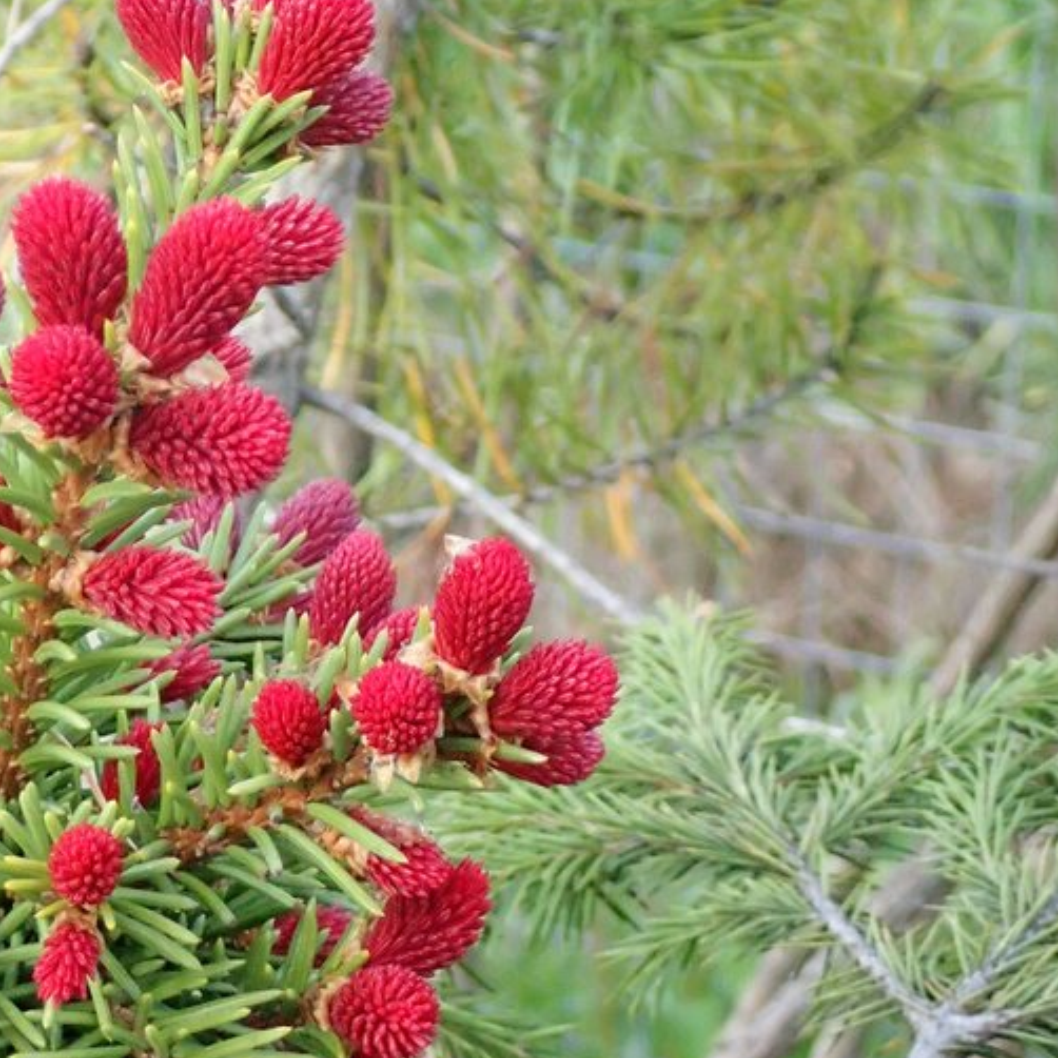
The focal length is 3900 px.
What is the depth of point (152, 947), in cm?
57.6
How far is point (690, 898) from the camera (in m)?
0.785
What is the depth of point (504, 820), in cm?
76.8
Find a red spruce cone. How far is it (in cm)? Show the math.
Position in the image: (197, 285)
Opposite edges: (148, 365), (243, 205)
Span in pixels = sqrt((243 - 148)^2 + (365 - 205)^2) = 186 px
True span ≈ 2.4 cm
Depth = focal length * true span / span in pixels = 3900 * 2.4 / 186 = 50.3 cm
